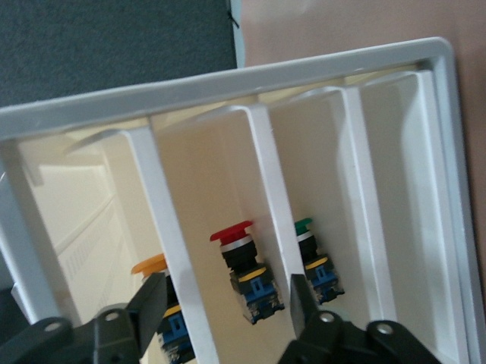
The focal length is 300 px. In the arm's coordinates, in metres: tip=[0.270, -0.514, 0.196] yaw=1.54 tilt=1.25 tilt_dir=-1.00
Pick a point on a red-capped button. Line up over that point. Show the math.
Red-capped button: pixel (233, 233)
Where the gripper would land: (226, 296)
Error right in the image ≈ -0.072 m (as if seen from straight overhead; perspective puts the point's pixel right of the landing spot)
Error up in the image ≈ -0.032 m (as if seen from straight overhead; perspective puts the point's pixel above the landing spot)
Image right, in the arm's axes = (cos(yaw), sin(yaw)) = (cos(1.54), sin(1.54)) = (0.031, 1.000)
Image up, in the arm's axes = (-sin(yaw), cos(yaw)) = (-1.000, 0.031)
Move = error right × image right + error up × image up = -0.072 × (0.031, 1.000) + (-0.032) × (-1.000, 0.031) = (0.030, -0.073) m
Goal = tip + move = (0.270, -0.514) + (0.030, -0.073) = (0.300, -0.587) m
Distance to move = √(0.030² + (-0.073)²) = 0.079 m
Lined up already (within 0.02 m)? 0.079 ≥ 0.02, so no
